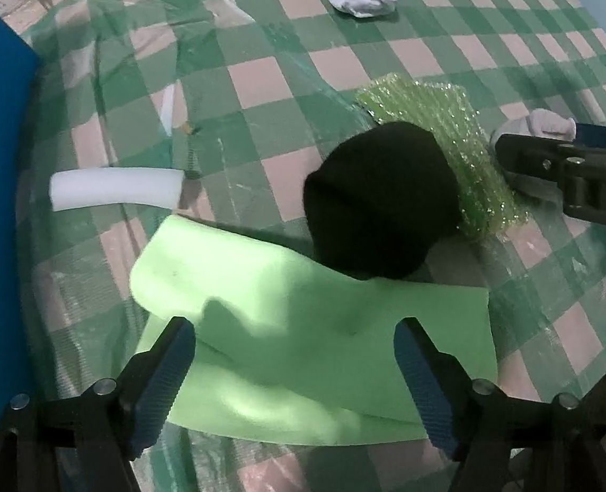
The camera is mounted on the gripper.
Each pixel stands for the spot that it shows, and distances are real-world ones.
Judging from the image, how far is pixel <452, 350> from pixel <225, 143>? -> My estimate is 15.4 centimeters.
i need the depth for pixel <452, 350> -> I'd say 13.8 centimeters.
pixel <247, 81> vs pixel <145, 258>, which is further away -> The farther one is pixel <247, 81>.
